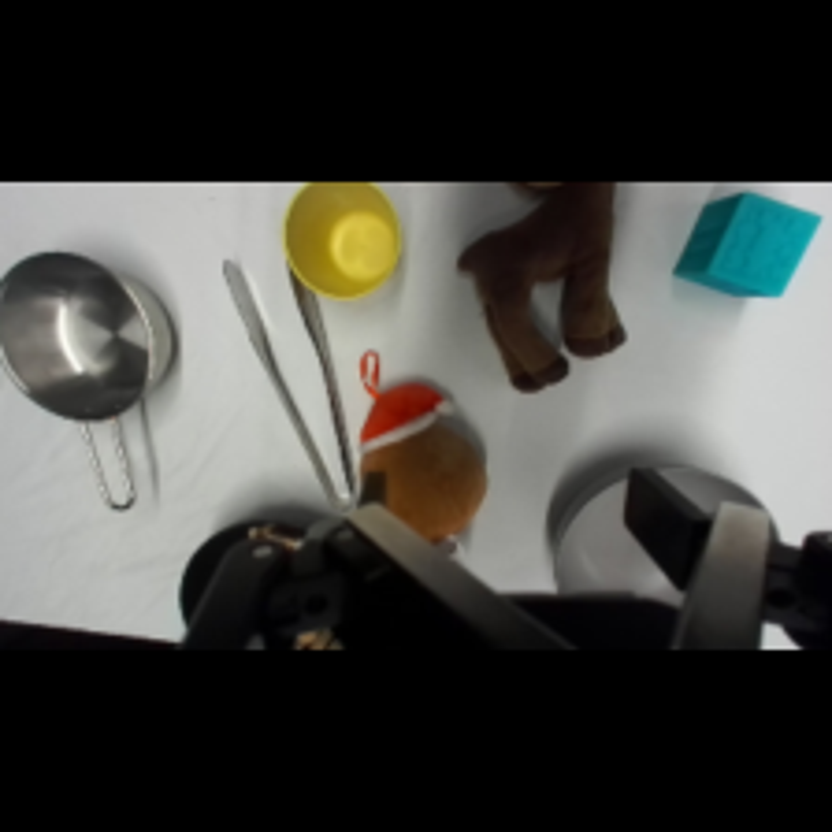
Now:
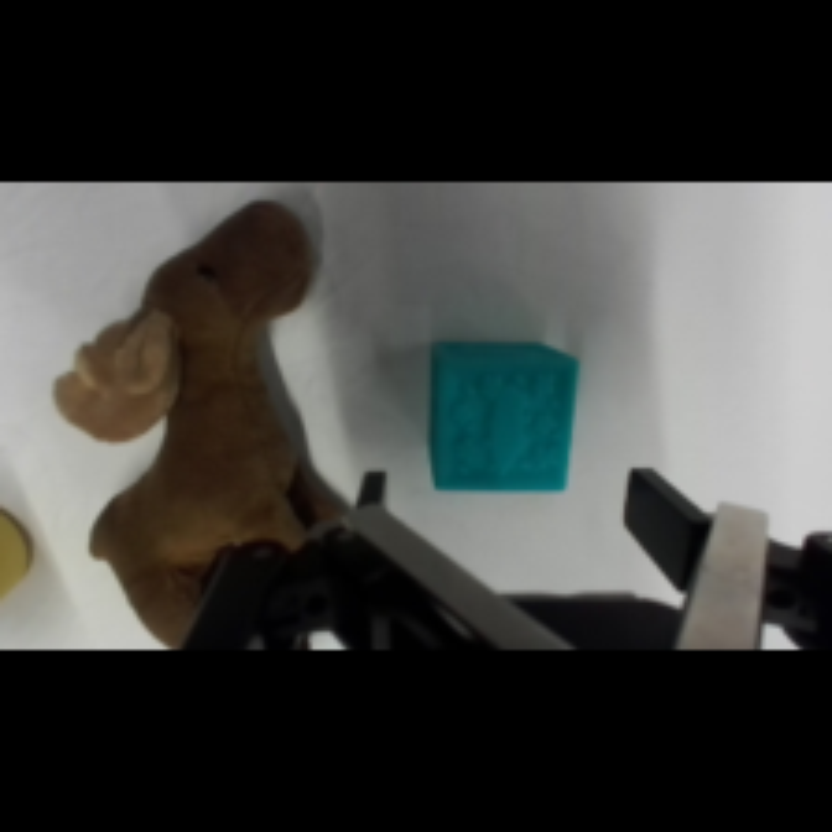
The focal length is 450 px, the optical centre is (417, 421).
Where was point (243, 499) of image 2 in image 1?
[595, 246]
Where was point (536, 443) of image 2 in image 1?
[775, 261]
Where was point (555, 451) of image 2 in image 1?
[783, 269]
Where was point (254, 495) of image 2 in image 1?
[601, 246]
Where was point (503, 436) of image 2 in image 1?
[759, 251]
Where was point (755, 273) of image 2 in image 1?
out of view
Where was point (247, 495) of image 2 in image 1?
[598, 244]
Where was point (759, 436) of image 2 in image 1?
out of view
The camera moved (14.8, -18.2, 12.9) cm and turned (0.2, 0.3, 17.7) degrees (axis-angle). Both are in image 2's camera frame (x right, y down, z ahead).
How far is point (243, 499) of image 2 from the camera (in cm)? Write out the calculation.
Same point in image 1: (595, 246)
Lens distortion: small
With the camera's turn undone = (595, 246) rotated by (-0.2, -0.3, -17.7) degrees = (531, 203)
Parallax in y = 203 - 499 = -296 px
Pixels from centre = 203 - 421 = -218 px
Depth = (focal length * move down - pixels from centre * move ahead) / parallax = (450 * (-18.2) - (-218) * 12.9) / (-296) = (-8190 - (-2812.2)) / (-296) = -5377.8 / (-296) = 18.2 cm
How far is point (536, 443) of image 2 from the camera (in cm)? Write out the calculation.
Same point in image 1: (775, 261)
Lens distortion: small
With the camera's turn undone = (775, 261) rotated by (-0.2, -0.3, -17.7) degrees = (706, 163)
Parallax in y = 163 - 443 = -280 px
Pixels from centre = 163 - 421 = -258 px
Depth = (focal length * move down - pixels from centre * move ahead) / parallax = (450 * (-18.2) - (-258) * 12.9) / (-280) = (-8190 - (-3328.2)) / (-280) = -4861.8 / (-280) = 17.4 cm
